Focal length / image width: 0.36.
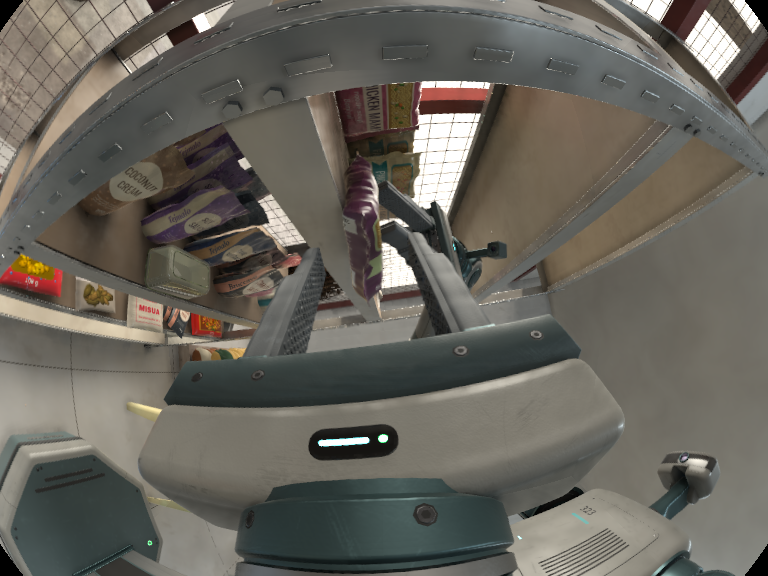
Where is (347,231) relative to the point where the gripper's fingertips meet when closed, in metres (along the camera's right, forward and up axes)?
(-0.014, 0.004, 0.019)

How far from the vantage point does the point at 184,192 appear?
0.314 metres

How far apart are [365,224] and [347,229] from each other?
28mm

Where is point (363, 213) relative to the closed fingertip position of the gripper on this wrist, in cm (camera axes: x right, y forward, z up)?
(0.0, -1.6, 2.8)

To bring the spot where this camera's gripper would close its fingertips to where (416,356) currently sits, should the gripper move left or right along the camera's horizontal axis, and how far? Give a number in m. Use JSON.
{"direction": "right", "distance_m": 0.023}

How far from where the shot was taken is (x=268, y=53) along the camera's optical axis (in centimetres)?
7.5

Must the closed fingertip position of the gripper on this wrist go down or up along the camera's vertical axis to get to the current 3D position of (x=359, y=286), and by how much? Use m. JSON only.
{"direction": "down", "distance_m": 0.023}

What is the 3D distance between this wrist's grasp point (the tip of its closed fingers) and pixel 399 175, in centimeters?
22.2

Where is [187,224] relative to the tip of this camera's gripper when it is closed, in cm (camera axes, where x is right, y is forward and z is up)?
(-25.8, 10.5, 6.3)

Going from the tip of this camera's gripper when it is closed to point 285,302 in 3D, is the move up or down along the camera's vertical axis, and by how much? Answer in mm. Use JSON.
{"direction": "down", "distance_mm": 32}

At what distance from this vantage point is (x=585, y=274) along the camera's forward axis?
67.6 centimetres

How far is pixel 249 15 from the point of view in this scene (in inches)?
2.77

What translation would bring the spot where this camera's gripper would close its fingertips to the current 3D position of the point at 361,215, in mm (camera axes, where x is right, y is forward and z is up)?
(-2, -17, 26)

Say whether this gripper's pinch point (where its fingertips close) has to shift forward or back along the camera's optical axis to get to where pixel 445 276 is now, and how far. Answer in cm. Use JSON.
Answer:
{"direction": "back", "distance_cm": 7.3}

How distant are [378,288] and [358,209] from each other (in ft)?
0.292

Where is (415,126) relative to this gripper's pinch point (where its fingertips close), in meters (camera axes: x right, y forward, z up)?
(0.057, 0.126, 0.194)

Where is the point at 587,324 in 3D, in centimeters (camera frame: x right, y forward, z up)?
(157.0, 173.6, -28.2)

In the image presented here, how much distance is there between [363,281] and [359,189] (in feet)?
0.251

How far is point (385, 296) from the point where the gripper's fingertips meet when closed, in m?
2.109

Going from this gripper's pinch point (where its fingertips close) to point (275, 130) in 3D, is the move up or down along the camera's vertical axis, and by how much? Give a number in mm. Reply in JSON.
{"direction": "up", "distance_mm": 57}
